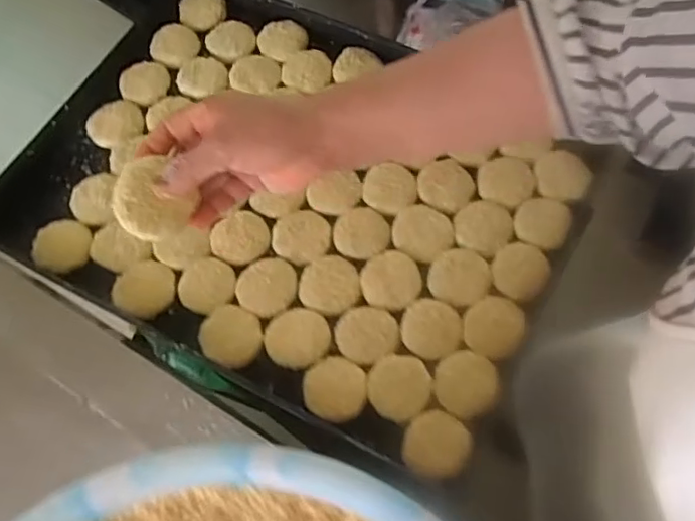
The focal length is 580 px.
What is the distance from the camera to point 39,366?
21.96 inches

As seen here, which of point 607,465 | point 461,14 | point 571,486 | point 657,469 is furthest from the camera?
point 461,14

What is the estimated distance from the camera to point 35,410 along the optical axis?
0.549m

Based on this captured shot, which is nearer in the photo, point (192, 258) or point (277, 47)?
point (192, 258)

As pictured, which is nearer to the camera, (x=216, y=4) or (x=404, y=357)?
(x=404, y=357)

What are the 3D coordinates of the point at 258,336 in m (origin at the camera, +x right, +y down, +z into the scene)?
(-0.082, 0.072, 0.567)

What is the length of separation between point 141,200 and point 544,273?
35.4 cm

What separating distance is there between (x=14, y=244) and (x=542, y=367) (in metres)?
0.592

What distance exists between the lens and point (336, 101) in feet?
1.296

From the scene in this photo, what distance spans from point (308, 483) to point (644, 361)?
21.3 centimetres

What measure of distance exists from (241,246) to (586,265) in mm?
741

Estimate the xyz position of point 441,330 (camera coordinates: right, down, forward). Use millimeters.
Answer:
(91, 66, 544)

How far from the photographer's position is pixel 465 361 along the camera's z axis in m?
0.519

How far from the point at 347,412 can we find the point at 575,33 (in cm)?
36.2

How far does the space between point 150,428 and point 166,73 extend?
0.417m

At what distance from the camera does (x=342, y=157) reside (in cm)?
41.6

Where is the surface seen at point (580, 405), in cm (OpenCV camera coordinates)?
(22.9, 14.2, 54.5)

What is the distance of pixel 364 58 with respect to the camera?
66.2 cm

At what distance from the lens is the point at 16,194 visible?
2.202 feet

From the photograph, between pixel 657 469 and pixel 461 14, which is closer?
pixel 657 469

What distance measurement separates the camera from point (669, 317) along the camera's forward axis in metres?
0.304

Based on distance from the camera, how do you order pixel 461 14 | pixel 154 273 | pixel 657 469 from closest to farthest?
pixel 657 469 < pixel 154 273 < pixel 461 14

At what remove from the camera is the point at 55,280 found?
0.590 m
